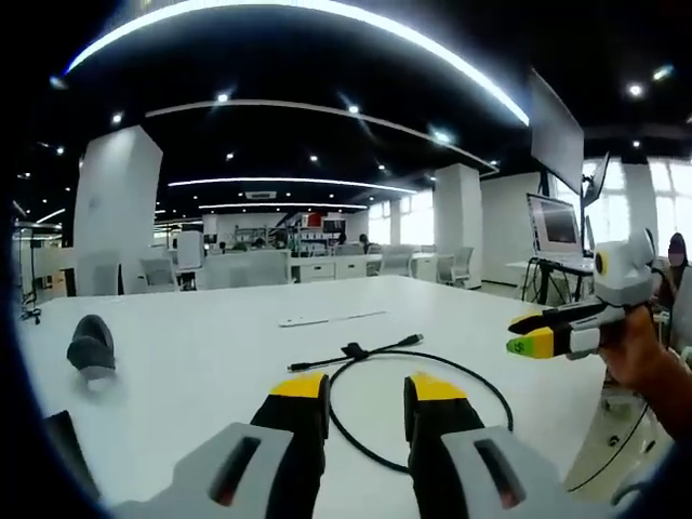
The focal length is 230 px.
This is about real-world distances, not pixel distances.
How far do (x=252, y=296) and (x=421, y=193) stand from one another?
20.160 ft

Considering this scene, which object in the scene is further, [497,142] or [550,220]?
[497,142]

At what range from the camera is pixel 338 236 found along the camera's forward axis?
5.784 metres

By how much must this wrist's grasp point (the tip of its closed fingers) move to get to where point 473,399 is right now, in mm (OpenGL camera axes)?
(146, -121, -110)

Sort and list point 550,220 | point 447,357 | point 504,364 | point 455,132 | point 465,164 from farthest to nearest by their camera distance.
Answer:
point 465,164, point 455,132, point 550,220, point 447,357, point 504,364

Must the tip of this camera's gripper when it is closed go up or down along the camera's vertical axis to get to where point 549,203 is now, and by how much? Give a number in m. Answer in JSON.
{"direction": "up", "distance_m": 0.299}

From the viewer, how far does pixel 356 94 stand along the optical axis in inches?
91.46

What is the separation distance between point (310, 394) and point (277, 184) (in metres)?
5.994

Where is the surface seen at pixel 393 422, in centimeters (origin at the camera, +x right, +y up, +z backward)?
(3.5, -17.5, -21.4)

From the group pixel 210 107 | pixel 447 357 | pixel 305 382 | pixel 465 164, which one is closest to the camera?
pixel 305 382

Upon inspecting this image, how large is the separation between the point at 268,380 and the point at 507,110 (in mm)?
3788

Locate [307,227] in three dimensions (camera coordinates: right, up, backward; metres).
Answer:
(-1.382, 1.001, -5.659)

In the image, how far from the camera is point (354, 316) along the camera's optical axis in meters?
0.615

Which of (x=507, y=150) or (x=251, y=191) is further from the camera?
(x=251, y=191)

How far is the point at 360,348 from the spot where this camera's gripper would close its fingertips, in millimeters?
302

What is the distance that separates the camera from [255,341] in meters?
0.434

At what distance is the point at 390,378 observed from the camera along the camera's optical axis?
0.310 m

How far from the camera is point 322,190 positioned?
5712mm

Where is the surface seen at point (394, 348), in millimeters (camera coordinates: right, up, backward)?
(61, -155, -413)

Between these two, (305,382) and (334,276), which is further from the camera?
(334,276)

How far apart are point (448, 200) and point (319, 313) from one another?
4.544m

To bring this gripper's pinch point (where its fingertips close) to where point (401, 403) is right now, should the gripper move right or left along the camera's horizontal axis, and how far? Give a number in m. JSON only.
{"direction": "right", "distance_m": 0.052}

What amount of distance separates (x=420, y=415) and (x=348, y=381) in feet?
0.873

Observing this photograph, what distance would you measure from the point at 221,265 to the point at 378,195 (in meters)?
5.590

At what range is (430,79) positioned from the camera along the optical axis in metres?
1.926

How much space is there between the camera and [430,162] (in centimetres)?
463.2

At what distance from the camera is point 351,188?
583.5 cm
